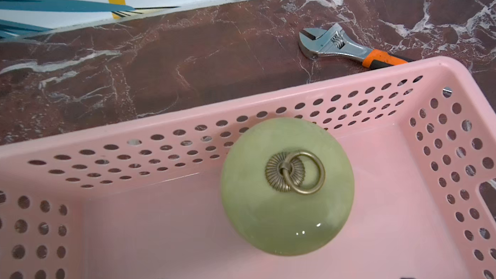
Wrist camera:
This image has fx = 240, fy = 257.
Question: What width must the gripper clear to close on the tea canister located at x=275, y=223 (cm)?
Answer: Around 7.7 cm

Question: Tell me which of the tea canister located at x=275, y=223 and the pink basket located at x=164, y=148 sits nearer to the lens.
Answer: The tea canister

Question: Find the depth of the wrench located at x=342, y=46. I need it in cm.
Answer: Around 28.6 cm

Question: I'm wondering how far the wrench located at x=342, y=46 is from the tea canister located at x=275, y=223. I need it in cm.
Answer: Around 23.6 cm

